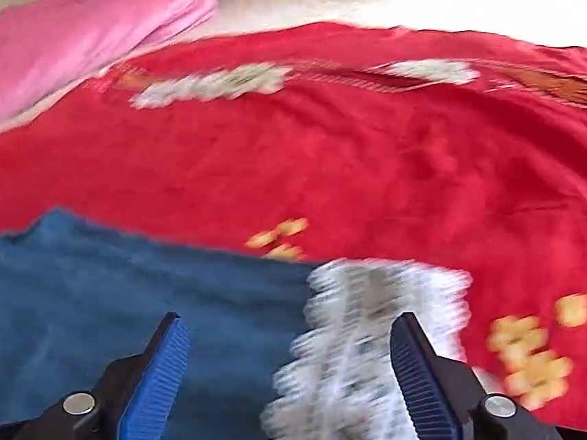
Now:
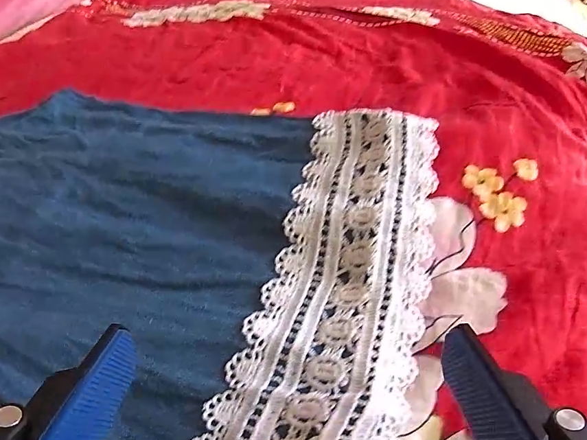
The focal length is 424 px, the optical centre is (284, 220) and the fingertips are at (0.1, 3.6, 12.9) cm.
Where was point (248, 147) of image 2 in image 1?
[235, 308]
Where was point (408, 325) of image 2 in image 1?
out of view
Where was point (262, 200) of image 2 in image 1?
[241, 386]
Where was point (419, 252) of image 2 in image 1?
out of view
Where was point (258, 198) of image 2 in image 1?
[237, 383]
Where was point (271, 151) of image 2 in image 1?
[259, 314]
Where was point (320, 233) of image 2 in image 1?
[303, 428]
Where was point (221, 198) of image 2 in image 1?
[199, 379]
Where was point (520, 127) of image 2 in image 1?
[568, 242]
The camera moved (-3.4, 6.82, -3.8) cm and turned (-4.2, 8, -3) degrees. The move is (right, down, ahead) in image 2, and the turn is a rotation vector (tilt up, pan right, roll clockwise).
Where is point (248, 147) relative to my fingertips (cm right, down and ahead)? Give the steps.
Same point in image 1: (235, 308)
Lens distortion: small
Corrected for the turn = (235, 308) rotated by (4.2, -8, 3) degrees = (171, 274)
Parallax in y = 274 − 147 = 127 px
Pixels from centre = 274 − 220 = 54 px
Depth = (focal length × move down − pixels from centre × move ahead) / parallax = (424 × 6.82 − 54 × (-3.8)) / 127 = (2891.68 − (-205.2)) / 127 = 3096.88 / 127 = 24.4 cm
Right of the camera = (x − centre x) × depth / focal length = (248 − 284) × 24.4 / 424 = -2.1 cm
Down from the camera = (y − centre y) × depth / focal length = (147 − 220) × 24.4 / 424 = -4.2 cm
Offset = (right, down, depth) − fingertips = (-2.1, -4.2, 24.4) − (0.1, 3.6, 12.9) = (-2.2, -7.8, 11.5) cm
Between the fingers? no
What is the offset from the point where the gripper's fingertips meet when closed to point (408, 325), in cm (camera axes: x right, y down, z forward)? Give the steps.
Same point in image 1: out of view, so can't triangulate
Depth by eye ≈ 15.8 cm
Right of the camera ≈ 4.8 cm
Down from the camera ≈ 4.1 cm
Offset = (right, down, depth) − fingertips = (4.8, 4.1, 15.8) − (0.1, 3.6, 12.9) = (4.7, 0.5, 2.9) cm
Between the fingers? no
